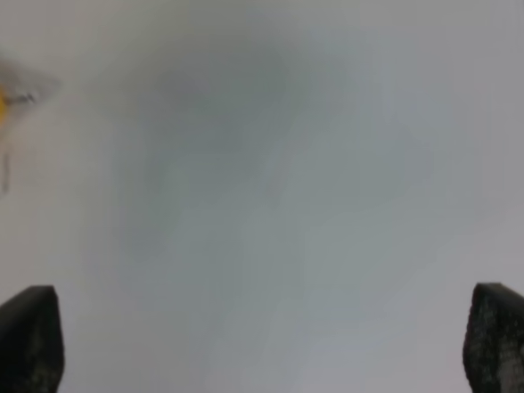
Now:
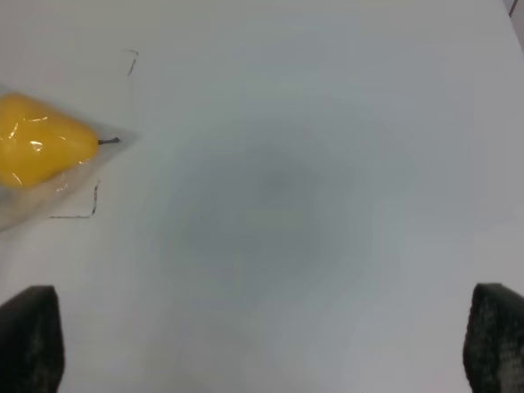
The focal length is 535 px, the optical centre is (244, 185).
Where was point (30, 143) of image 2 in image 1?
out of view
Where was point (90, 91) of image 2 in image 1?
out of view
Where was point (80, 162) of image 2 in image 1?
out of view
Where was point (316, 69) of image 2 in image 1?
[280, 5]
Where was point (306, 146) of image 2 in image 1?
[259, 113]
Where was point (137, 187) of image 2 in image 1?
[57, 157]
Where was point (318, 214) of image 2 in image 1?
[265, 204]
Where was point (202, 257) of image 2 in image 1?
[131, 254]
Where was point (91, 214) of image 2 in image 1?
[1, 191]
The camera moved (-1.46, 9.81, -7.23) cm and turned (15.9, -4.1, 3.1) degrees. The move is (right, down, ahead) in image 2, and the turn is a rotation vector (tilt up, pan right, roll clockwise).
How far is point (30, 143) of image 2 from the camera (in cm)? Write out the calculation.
Same point in image 1: out of view, so can't triangulate
Estimated depth ≈ 44.1 cm
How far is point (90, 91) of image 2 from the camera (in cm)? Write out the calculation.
Same point in image 1: out of view, so can't triangulate
Estimated depth ≈ 55.6 cm
